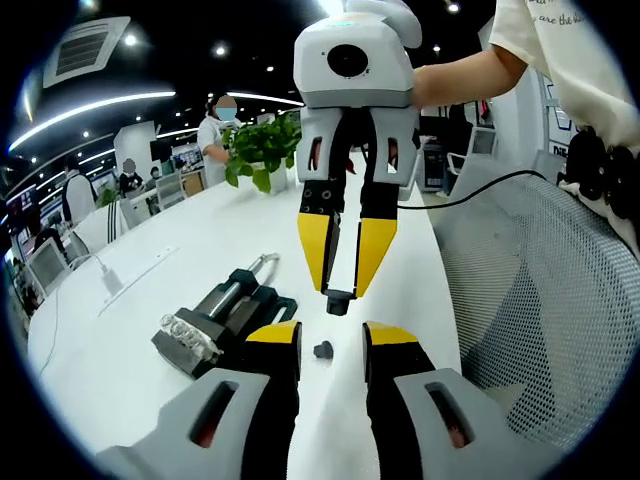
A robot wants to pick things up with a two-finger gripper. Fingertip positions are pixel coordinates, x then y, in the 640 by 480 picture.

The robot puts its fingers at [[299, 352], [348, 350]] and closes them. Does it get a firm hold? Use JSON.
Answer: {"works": true}

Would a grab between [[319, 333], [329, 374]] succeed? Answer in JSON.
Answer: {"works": true}

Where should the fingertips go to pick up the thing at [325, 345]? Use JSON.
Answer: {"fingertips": [[318, 340], [330, 367]]}

